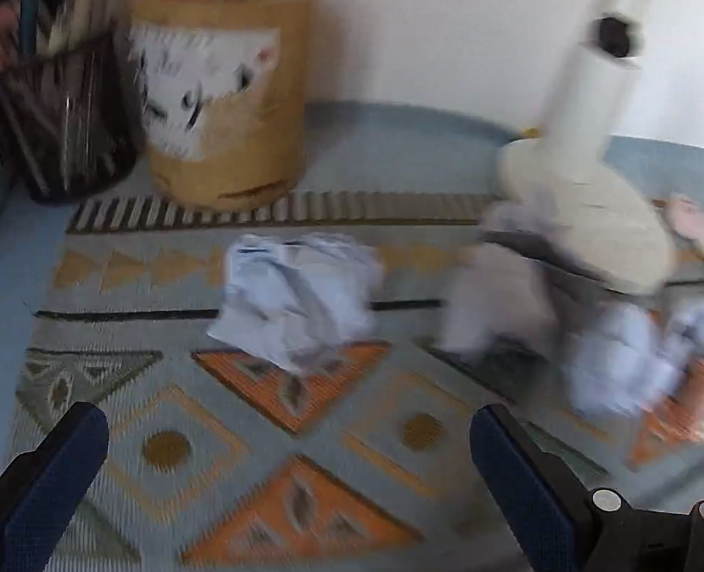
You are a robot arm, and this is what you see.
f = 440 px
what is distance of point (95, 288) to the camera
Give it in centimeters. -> 18.0 cm
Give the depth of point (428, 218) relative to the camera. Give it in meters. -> 0.251 m
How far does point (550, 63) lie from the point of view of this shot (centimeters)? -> 29.3 cm
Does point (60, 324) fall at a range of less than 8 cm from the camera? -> No
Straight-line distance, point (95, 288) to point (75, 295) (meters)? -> 0.011 m
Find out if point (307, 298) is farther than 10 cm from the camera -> Yes
